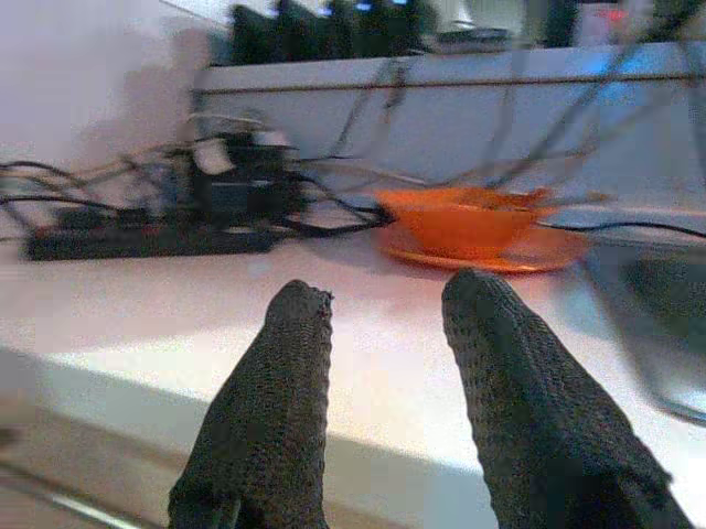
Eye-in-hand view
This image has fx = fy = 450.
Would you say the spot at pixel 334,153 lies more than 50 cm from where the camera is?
Yep
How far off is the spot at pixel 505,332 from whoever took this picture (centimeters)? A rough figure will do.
It's about 7 cm away.
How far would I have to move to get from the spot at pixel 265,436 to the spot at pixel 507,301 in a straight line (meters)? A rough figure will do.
The distance is about 0.05 m.
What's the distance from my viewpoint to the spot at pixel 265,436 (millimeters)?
60 mm.
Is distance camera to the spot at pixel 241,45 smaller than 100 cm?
Yep
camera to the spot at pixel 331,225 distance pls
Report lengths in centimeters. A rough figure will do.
About 61 cm.
